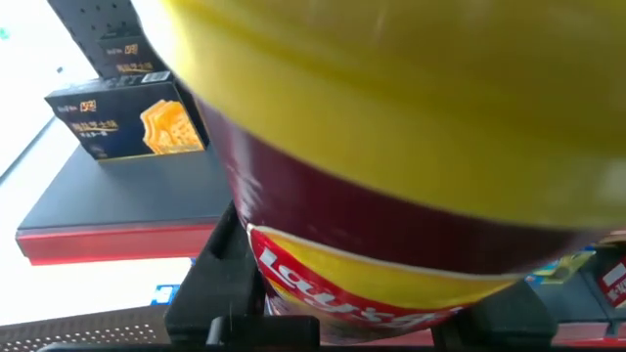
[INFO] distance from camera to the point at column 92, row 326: 13.3 in
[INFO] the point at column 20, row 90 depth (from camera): 61.8 in
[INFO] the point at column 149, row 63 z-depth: 18.4 in
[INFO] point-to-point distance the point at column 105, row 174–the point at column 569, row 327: 32.1 in
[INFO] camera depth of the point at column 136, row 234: 14.0 in
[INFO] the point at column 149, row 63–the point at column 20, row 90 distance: 64.2 in
